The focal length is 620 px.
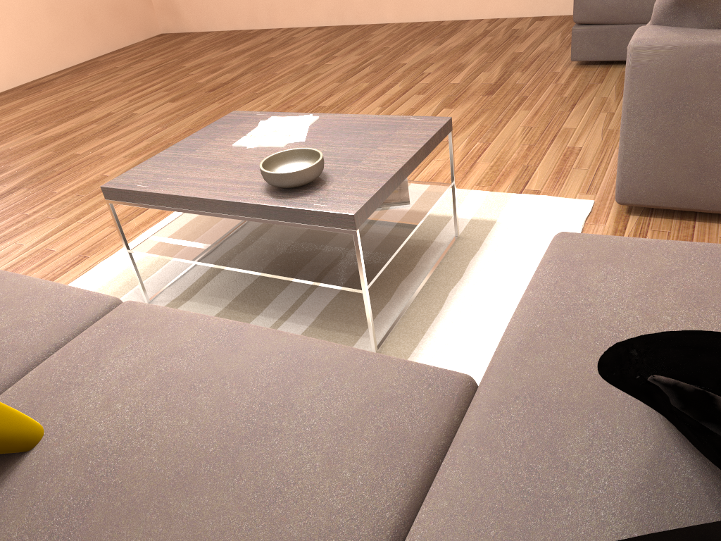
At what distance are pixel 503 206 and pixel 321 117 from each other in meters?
0.96

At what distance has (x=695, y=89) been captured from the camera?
2350 millimetres

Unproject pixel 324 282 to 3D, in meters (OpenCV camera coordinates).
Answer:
(-0.12, 0.04, 2.13)

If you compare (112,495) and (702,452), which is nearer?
(702,452)

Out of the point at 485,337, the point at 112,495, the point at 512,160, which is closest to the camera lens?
the point at 112,495

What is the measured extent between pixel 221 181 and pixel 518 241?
127 cm

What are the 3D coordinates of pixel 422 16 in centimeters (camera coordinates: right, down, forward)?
(69, -281, 690)

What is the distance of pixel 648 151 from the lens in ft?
8.36

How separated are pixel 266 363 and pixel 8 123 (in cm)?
546

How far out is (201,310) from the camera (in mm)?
2574

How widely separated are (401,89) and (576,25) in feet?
4.42

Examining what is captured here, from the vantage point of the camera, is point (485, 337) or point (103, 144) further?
point (103, 144)

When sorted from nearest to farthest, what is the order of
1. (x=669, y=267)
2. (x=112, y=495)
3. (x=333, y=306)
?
1. (x=112, y=495)
2. (x=669, y=267)
3. (x=333, y=306)

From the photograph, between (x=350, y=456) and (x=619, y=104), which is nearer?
(x=350, y=456)

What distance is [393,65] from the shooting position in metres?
5.50

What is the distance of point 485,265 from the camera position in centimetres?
257

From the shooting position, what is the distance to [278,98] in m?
5.11

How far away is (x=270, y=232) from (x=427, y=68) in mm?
3294

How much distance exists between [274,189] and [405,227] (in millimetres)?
541

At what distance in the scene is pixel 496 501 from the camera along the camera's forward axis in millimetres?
967

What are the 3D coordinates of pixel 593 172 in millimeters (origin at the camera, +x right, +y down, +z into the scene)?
(1186, -499, 3173)

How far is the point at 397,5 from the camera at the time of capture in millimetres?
6972

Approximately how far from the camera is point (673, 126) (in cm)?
245
